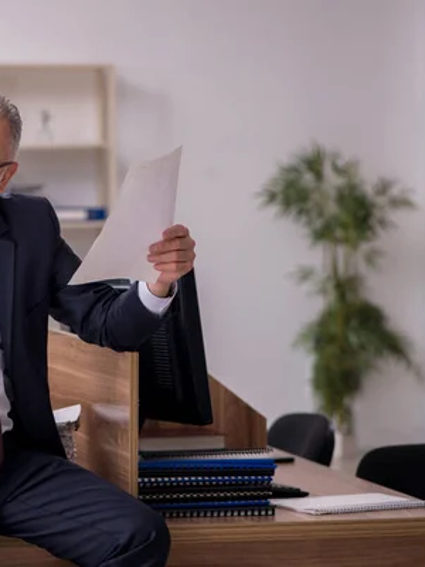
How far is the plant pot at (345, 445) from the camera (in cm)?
770.3
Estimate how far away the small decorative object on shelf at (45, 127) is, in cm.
745.7
